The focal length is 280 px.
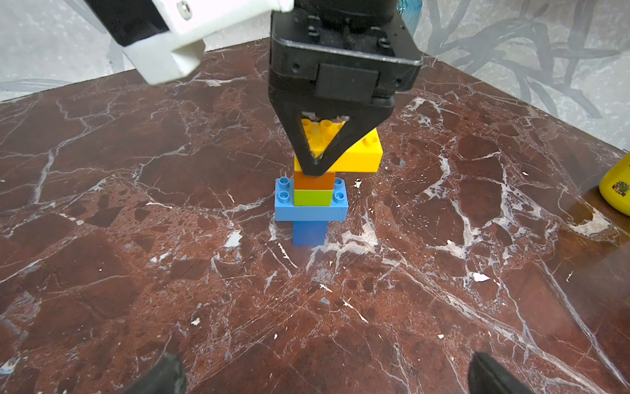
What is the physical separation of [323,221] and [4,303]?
0.261 m

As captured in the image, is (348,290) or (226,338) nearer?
(226,338)

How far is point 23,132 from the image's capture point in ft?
1.191

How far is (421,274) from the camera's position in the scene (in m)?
0.274

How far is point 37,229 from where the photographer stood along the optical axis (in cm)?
27.5

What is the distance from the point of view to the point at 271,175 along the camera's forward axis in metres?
0.346

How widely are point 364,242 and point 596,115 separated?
0.561 metres

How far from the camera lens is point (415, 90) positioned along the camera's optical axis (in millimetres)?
515

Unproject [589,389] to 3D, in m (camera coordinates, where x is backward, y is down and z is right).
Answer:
(-0.215, 0.146, 0.221)

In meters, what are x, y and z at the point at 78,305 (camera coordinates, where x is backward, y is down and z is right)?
(-0.233, 0.082, -0.189)

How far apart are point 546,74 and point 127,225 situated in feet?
2.427

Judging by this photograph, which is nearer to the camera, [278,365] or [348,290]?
[278,365]

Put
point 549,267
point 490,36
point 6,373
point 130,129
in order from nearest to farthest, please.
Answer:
point 6,373 → point 549,267 → point 130,129 → point 490,36

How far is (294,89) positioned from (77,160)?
330 mm

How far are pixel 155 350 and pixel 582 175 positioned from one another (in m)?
0.553

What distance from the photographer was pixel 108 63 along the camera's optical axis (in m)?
0.489

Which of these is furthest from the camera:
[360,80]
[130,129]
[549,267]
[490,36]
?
[490,36]

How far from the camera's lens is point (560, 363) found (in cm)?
22.8

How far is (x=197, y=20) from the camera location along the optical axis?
0.443 ft

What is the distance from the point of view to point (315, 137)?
0.211 m

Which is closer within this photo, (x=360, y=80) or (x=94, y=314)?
(x=360, y=80)

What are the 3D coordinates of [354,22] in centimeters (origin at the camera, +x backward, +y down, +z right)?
(-13.0, -7.3, 1.8)

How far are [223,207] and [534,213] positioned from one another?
1.212ft
